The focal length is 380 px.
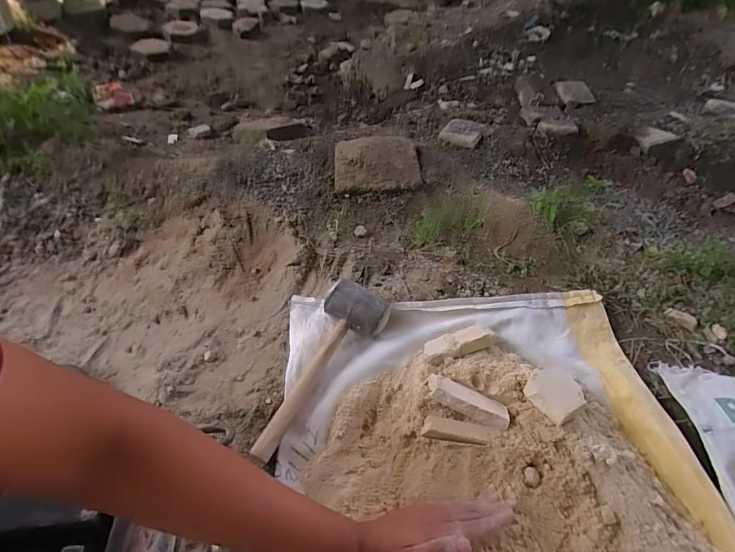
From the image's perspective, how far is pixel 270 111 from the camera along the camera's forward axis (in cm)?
172.1

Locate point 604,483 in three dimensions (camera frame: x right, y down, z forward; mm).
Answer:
(276, 241, 447)

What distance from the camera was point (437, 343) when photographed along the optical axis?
578 millimetres

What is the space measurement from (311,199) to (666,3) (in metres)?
2.181

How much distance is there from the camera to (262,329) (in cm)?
66.3

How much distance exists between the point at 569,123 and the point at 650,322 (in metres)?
0.708

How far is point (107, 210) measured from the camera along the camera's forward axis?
0.852 m

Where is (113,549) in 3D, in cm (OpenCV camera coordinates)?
(-22.2, 23.8, 33.5)

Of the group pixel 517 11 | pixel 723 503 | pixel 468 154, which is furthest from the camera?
pixel 517 11

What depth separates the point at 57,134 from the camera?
97.8 centimetres

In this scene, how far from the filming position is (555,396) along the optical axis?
49.3 centimetres

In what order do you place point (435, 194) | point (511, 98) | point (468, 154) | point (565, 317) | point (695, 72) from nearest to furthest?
1. point (565, 317)
2. point (435, 194)
3. point (468, 154)
4. point (511, 98)
5. point (695, 72)

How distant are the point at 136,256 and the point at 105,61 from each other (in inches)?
64.02

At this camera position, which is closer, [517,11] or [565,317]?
[565,317]

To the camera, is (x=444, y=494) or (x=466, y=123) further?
(x=466, y=123)

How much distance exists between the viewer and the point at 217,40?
7.015 feet

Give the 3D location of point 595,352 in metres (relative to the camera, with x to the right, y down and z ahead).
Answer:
(0.376, 0.126, 0.632)

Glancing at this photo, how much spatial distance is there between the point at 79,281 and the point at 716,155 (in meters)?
1.549

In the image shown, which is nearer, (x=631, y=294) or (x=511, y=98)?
(x=631, y=294)

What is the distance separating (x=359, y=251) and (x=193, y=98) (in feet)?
4.710

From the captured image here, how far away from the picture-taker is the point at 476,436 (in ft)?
1.591

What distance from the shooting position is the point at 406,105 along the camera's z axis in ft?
4.754

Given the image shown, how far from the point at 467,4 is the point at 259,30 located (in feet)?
3.735
